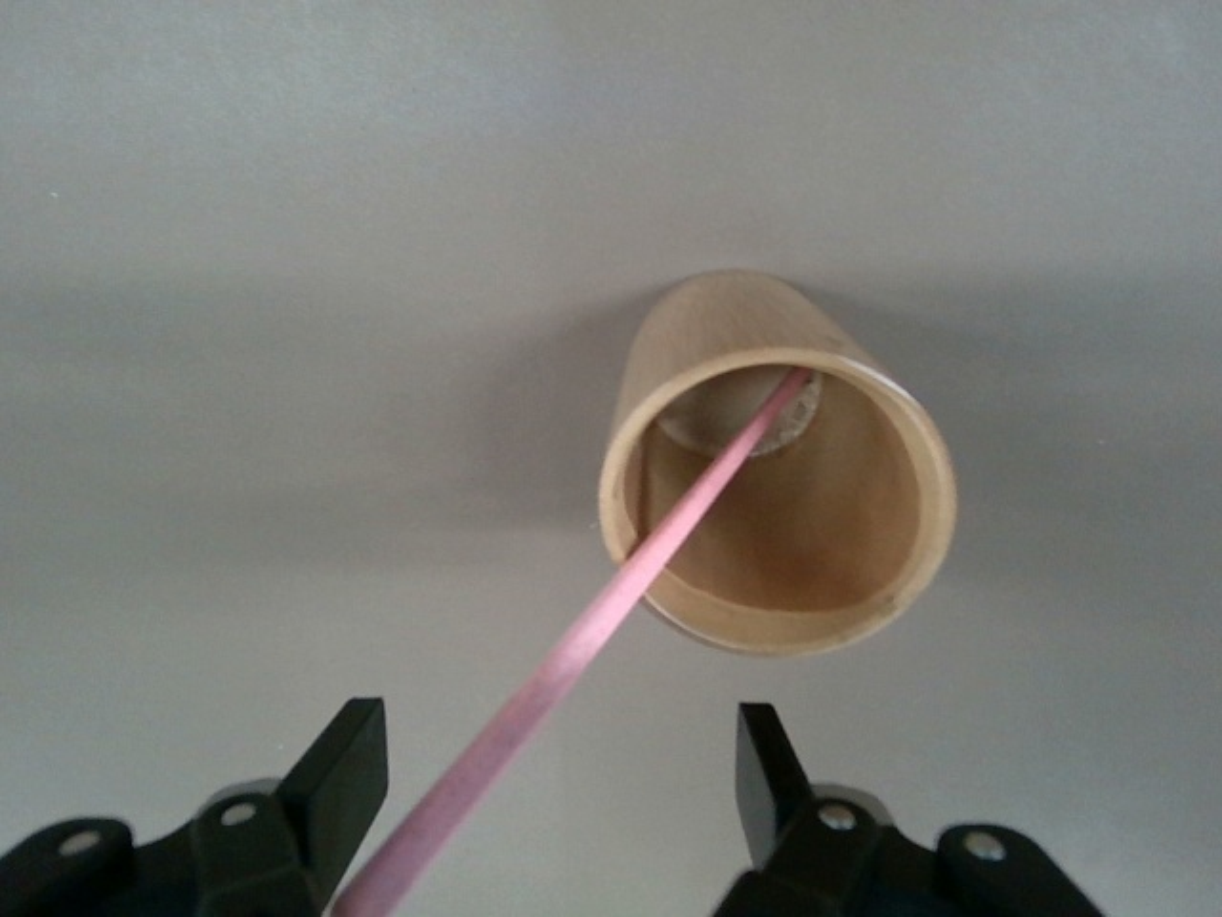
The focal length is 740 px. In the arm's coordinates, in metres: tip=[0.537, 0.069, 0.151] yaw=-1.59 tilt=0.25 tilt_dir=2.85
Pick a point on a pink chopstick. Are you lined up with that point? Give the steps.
Pink chopstick: at (575, 639)
Where the gripper would land: (610, 476)
Offset right in the image ≈ 0.003 m
Offset up in the image ≈ 0.024 m (measured in the arm's xy plane; from this camera angle, the point appears below the landing spot)
Image right, in the arm's axes = (cos(yaw), sin(yaw)) = (cos(-1.59), sin(-1.59)) = (-0.019, -1.000)
Image up, in the arm's axes = (-sin(yaw), cos(yaw)) = (1.000, -0.019)
Move = offset right · image right + offset up · image up = 0.003 · (-0.019, -1.000) + 0.024 · (1.000, -0.019) = (0.024, -0.003) m
New position = tip + move = (0.537, 0.069) + (0.024, -0.003) = (0.561, 0.066) m
Length of the move = √(0.024² + (-0.003)²) = 0.024 m
Lined up (within 0.02 m)? 0.024 ≥ 0.02, so no
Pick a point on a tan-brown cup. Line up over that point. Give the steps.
Tan-brown cup: at (783, 478)
Where the gripper would land: (610, 476)
Offset right in the image ≈ 0.065 m
Offset up in the image ≈ 0.014 m
Image right, in the arm's axes = (cos(yaw), sin(yaw)) = (cos(-1.59), sin(-1.59)) = (-0.019, -1.000)
Image up, in the arm's axes = (-sin(yaw), cos(yaw)) = (1.000, -0.019)
Move = offset right · image right + offset up · image up = 0.065 · (-0.019, -1.000) + 0.014 · (1.000, -0.019) = (0.013, -0.065) m
New position = tip + move = (0.537, 0.069) + (0.013, -0.065) = (0.550, 0.004) m
Length of the move = √(0.013² + (-0.065)²) = 0.066 m
Lined up to begin with (within 0.02 m)? 0.066 ≥ 0.02, so no
